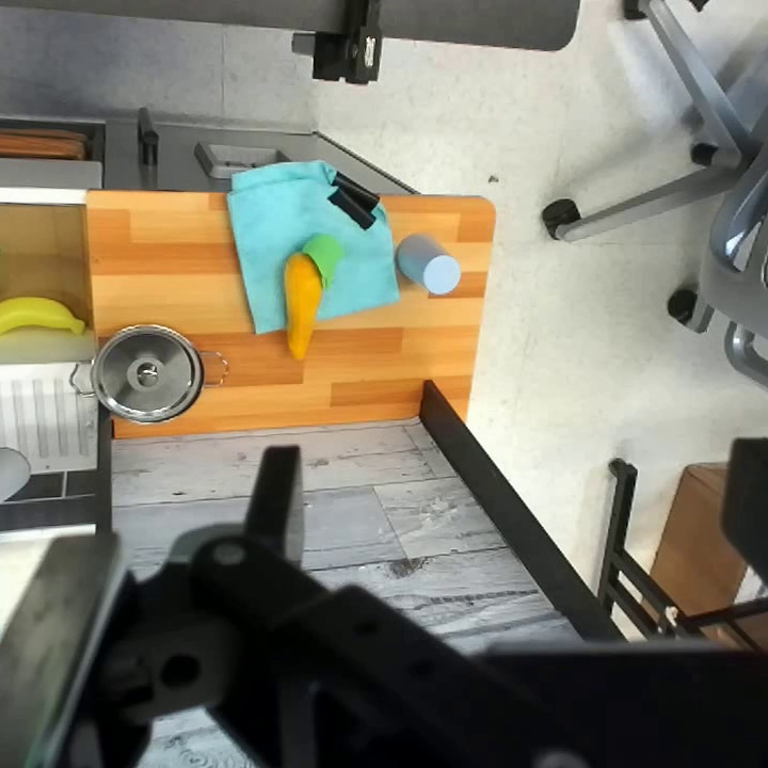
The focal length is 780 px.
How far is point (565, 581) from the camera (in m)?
0.56
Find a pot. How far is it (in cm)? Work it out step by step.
Position in the image: (145, 371)
Edge pixels: (126, 419), (172, 330)
Size in the image = √((172 − 126)² + (419 − 330)²) = 100 px
Real size ≈ 8.9 cm
Depth = focal length × real size / size in the image = 780 × 8.9 / 100 = 69.4 cm
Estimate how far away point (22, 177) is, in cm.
70.6
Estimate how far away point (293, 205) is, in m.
0.68
